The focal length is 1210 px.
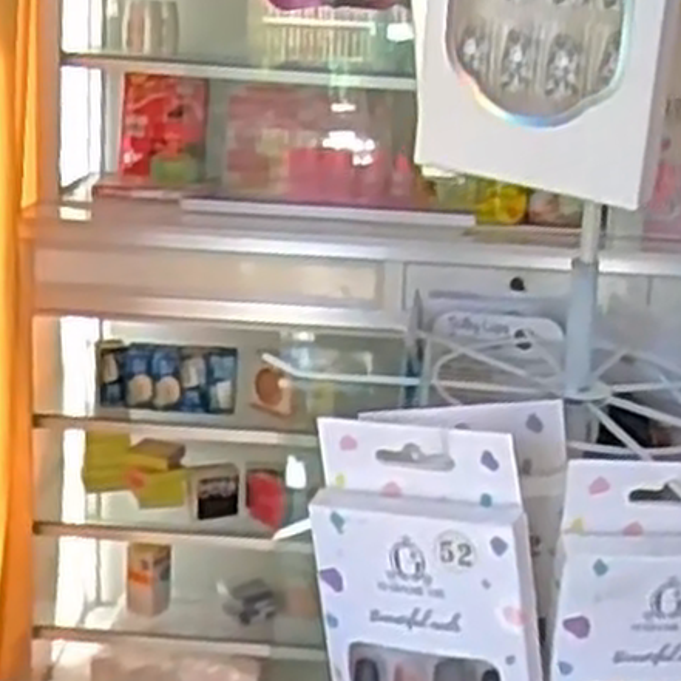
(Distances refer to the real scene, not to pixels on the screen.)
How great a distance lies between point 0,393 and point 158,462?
41.3 centimetres

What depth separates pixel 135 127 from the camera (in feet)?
6.975

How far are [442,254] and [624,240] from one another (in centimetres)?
27.6

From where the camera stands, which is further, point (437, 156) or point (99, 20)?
point (99, 20)

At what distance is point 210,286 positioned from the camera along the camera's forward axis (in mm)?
1875

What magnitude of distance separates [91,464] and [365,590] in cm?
175.5

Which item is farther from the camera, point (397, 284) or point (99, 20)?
point (99, 20)

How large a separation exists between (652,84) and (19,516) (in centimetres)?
163.8

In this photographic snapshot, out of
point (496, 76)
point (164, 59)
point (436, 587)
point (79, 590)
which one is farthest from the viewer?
point (79, 590)

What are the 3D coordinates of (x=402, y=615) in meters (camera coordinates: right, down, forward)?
(0.019, 0.085, 0.383)

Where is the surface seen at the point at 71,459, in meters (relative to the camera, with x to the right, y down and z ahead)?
(-0.481, 0.211, 2.204)

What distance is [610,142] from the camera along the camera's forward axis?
0.320 metres

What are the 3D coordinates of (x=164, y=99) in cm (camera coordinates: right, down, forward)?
(-31.1, -42.6, 211.5)

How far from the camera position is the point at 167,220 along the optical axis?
190.3cm

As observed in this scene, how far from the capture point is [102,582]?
7.802 feet

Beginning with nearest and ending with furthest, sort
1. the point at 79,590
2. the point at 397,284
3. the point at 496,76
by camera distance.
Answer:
1. the point at 496,76
2. the point at 397,284
3. the point at 79,590

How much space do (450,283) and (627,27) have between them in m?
1.494

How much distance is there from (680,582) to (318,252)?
58.65 inches

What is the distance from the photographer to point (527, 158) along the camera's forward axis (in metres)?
0.337

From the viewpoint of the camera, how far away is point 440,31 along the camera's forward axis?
13.32 inches

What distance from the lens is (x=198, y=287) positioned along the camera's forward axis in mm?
1861

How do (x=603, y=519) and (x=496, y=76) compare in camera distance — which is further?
(x=603, y=519)

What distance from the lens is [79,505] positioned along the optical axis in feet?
7.239
